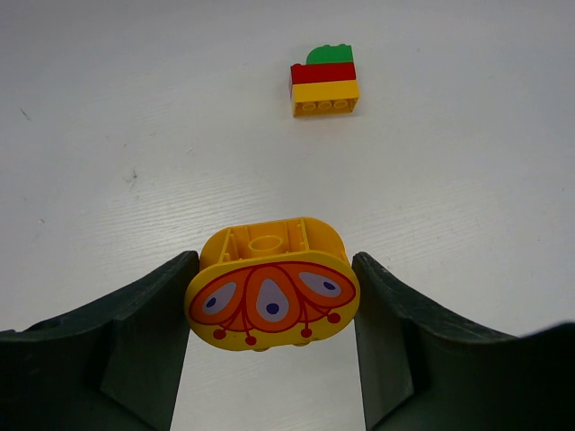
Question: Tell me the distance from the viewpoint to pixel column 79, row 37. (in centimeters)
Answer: 37.8cm

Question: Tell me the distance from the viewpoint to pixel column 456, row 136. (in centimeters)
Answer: 36.7cm

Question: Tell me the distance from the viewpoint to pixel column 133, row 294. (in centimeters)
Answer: 9.7cm

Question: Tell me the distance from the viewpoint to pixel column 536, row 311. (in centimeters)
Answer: 33.2cm

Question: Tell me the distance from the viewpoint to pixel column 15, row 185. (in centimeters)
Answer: 34.2cm

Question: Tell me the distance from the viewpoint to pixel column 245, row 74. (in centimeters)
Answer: 37.4cm

